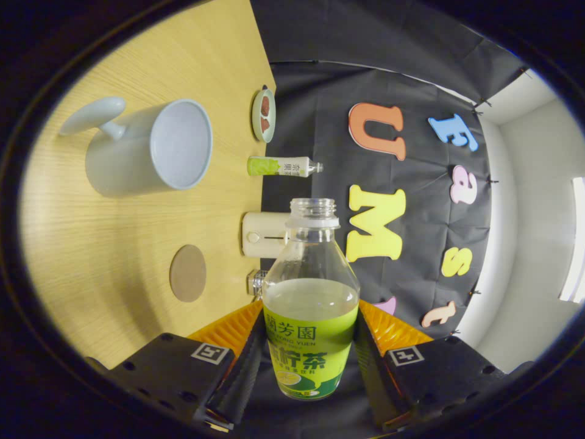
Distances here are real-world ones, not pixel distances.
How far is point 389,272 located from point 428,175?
543 mm

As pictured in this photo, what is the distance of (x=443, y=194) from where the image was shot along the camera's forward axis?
71.8 centimetres

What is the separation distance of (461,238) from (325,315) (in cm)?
105.7

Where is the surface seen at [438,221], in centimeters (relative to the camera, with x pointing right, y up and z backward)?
(67.2, -0.4, -72.8)

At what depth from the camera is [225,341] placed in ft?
0.270

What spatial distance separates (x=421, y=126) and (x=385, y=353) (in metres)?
1.035

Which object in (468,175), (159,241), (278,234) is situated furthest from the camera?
(468,175)

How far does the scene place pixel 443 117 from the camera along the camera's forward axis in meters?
0.663

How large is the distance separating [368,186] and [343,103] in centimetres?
44.4

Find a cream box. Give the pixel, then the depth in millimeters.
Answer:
[259,235], 501 millimeters

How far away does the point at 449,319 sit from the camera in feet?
2.481

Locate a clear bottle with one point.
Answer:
(311, 287)

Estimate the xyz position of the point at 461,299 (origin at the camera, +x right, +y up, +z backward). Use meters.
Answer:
(0.999, -0.554, -0.742)

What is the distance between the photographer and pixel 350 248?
752 mm

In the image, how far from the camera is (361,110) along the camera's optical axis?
0.696 meters

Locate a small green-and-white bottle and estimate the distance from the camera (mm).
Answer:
(283, 166), 523 mm

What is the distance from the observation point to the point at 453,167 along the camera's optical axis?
2.292ft

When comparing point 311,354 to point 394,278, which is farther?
point 394,278

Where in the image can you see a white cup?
(153, 150)

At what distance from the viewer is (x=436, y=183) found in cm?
71.5

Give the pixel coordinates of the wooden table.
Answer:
(102,244)

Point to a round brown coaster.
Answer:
(187,274)
